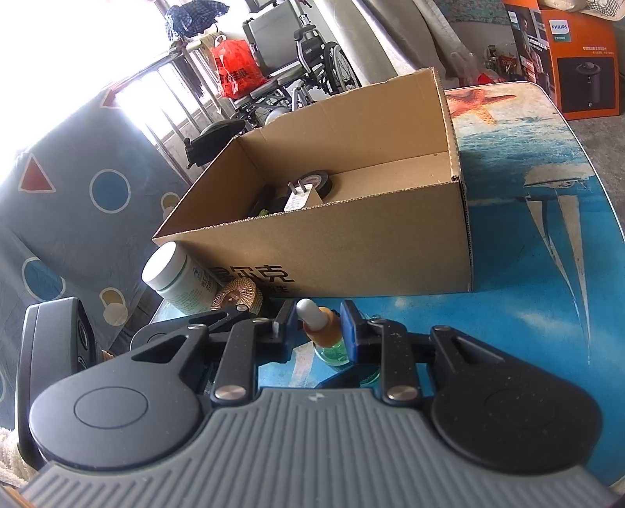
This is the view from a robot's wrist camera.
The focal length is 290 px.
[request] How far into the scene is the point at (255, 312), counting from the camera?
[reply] Looks like 25.5 centimeters.
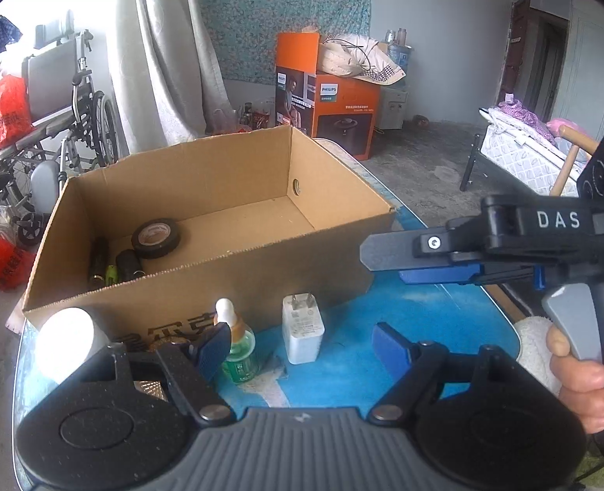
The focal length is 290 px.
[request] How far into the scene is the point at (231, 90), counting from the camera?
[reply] Looks like 172.6 centimeters.
